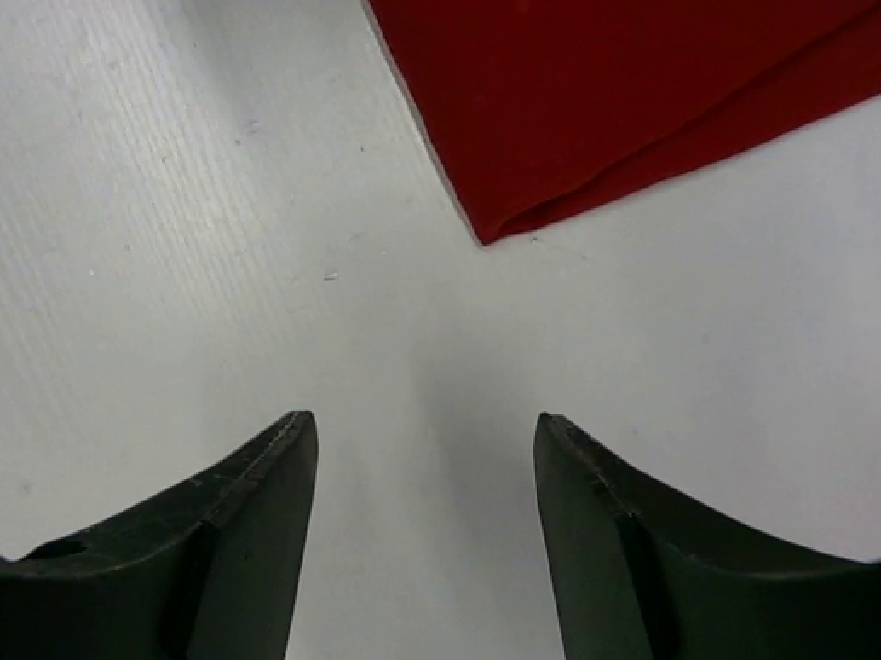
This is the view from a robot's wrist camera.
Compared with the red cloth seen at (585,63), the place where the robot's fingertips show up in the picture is lower.
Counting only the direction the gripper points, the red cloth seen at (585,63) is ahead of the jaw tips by 116 mm.
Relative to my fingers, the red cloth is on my right.
